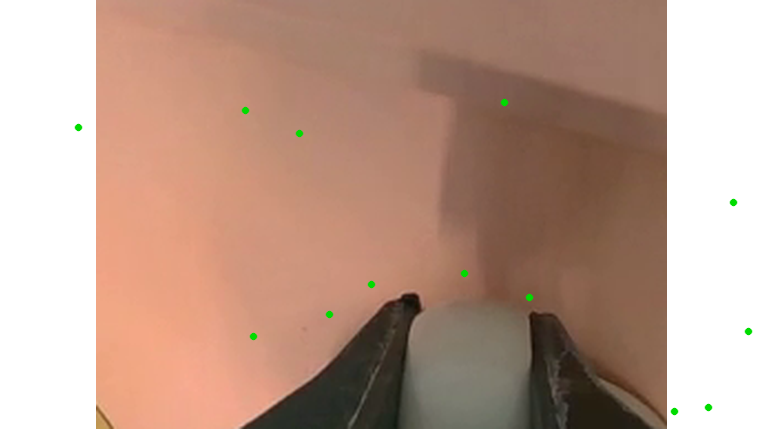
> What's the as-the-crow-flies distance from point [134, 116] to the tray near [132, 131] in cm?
0.5 centimeters
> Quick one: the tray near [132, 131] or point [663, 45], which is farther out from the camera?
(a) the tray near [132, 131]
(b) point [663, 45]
a
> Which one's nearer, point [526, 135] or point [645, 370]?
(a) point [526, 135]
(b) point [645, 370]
a
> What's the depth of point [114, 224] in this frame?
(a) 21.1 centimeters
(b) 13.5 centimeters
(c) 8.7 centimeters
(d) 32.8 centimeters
a
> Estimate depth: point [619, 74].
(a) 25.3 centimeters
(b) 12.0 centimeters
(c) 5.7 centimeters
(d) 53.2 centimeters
b
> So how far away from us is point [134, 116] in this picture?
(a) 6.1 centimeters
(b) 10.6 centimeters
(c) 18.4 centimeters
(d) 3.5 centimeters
c
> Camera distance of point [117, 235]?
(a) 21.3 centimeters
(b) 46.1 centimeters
a
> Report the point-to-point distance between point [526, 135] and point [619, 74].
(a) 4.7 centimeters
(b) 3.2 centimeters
b
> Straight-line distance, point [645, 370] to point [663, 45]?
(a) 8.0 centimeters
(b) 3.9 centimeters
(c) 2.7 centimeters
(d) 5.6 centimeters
a
